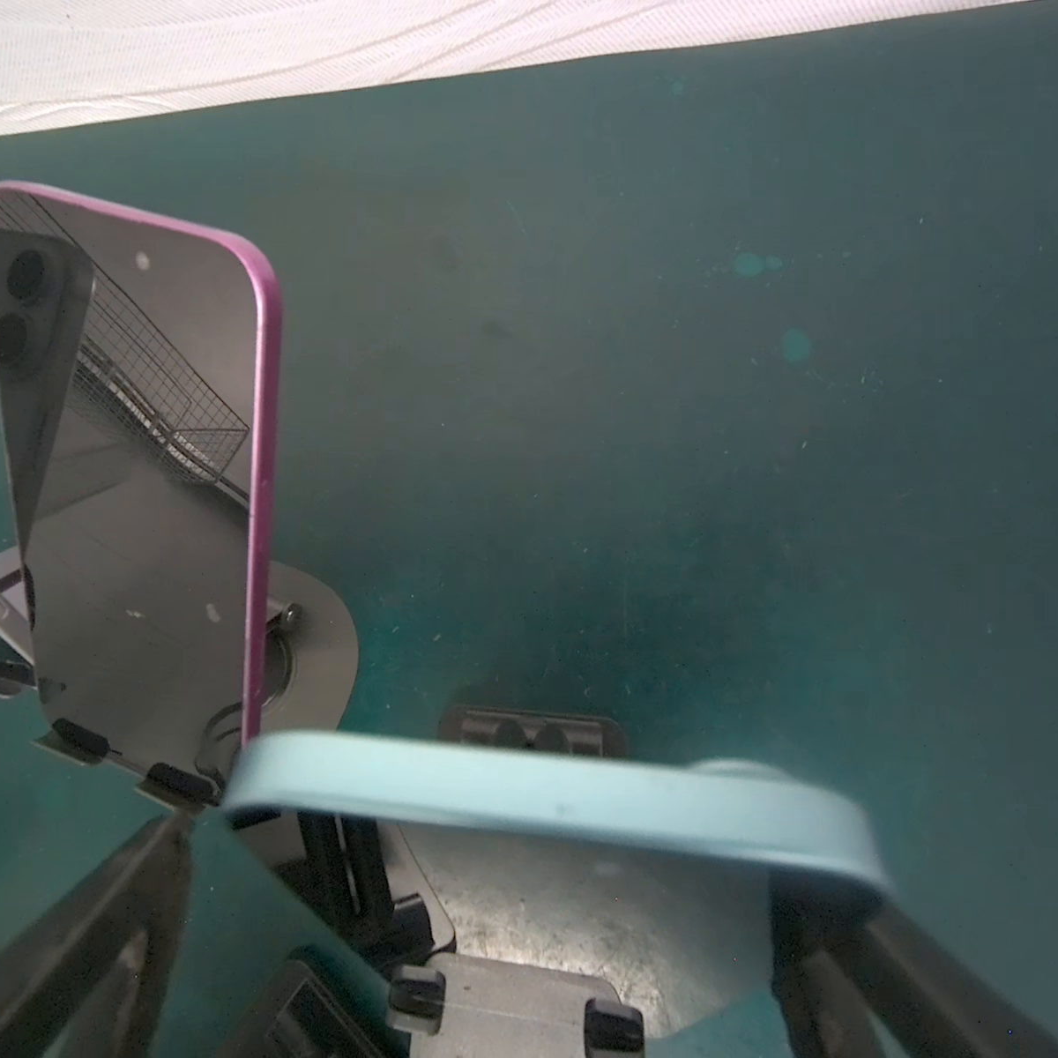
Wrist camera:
Prompt: wondering how long the pink phone located at x=133, y=302 is
Response: 5.7 inches.

Prompt: Where along the depth axis is the pink phone located at x=133, y=302, counting from the camera?
Response: 4.8 inches.

